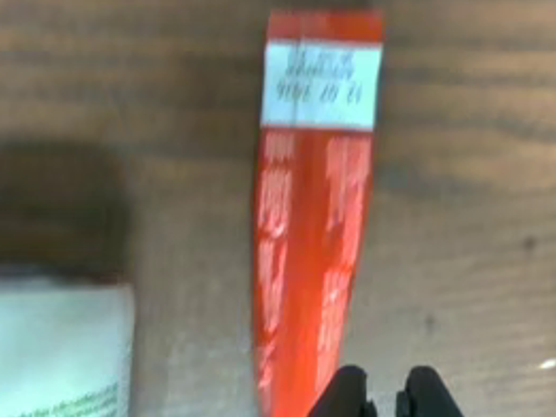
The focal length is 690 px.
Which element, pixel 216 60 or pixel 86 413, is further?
pixel 216 60

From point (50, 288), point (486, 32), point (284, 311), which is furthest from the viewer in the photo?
point (486, 32)

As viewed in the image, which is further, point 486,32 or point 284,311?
point 486,32

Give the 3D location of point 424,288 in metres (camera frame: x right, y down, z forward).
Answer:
(0.043, 0.023, 0.198)

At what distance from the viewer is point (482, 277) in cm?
19.9

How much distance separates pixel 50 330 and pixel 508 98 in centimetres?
14.1

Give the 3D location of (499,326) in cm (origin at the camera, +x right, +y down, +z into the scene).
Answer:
(6.5, 3.5, 19.8)

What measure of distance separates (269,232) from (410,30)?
0.245 ft

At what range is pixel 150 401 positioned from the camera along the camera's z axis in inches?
7.67

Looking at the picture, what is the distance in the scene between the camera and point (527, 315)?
0.651ft

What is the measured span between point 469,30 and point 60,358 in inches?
5.66

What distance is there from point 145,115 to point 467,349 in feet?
0.371

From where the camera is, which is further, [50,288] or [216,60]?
[216,60]

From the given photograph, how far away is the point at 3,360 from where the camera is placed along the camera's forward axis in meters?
0.133

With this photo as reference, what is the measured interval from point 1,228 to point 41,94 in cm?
3.8

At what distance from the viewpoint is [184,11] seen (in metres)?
0.202

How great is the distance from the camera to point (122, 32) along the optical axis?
201 millimetres

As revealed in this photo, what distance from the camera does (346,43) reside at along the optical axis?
0.633ft

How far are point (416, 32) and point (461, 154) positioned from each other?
0.129 feet

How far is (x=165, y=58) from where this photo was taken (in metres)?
0.201

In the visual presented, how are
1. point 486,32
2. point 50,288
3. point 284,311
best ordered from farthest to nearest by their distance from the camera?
point 486,32
point 284,311
point 50,288

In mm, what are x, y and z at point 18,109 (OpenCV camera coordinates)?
(-70, -27, 199)

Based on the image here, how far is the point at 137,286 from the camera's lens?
0.644 ft
